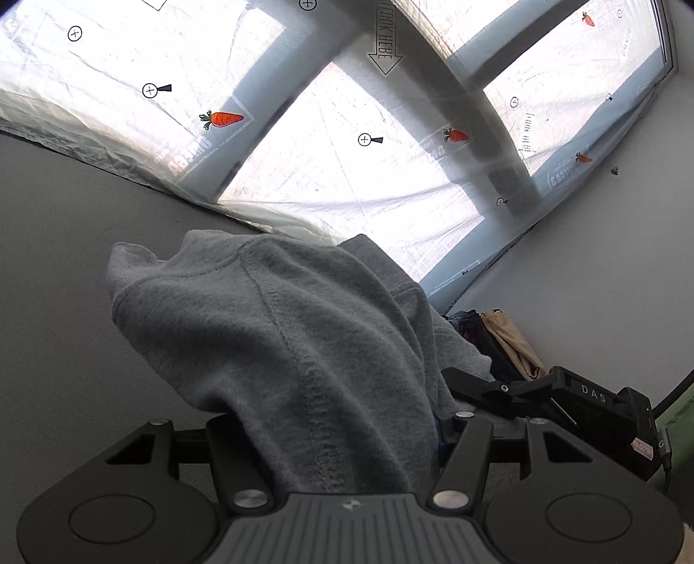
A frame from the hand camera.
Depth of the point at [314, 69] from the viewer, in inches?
The depth is 19.4 in.
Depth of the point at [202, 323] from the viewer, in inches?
The depth is 3.7 in.
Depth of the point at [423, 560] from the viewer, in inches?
The depth is 1.5 in.
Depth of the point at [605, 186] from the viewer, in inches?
The depth is 33.7 in.
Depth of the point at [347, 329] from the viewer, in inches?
The depth is 4.4 in.
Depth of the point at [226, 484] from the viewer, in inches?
The depth is 2.4 in.
